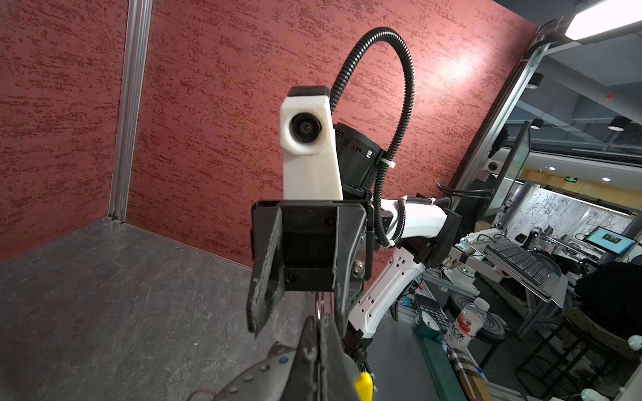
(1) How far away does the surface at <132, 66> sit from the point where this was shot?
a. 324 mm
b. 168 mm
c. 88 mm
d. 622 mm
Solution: d. 622 mm
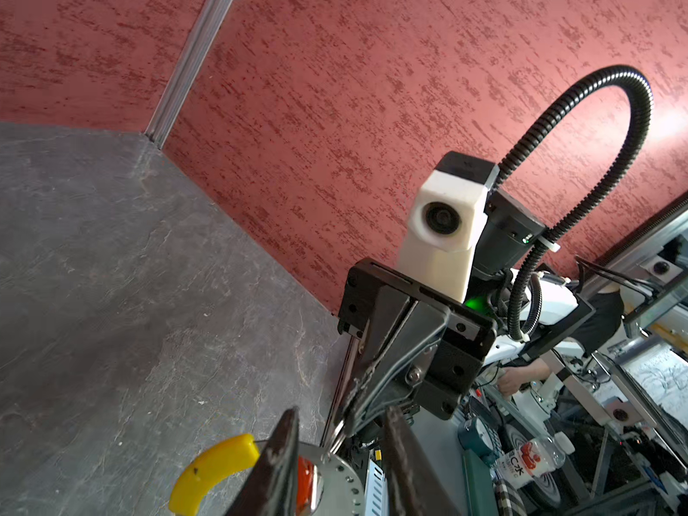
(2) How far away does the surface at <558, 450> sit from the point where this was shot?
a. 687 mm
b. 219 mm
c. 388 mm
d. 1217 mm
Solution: a. 687 mm
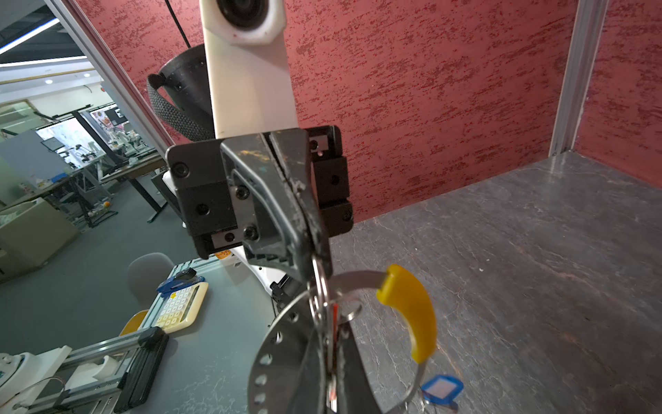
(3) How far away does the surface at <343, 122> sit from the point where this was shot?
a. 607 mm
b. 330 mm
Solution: a. 607 mm
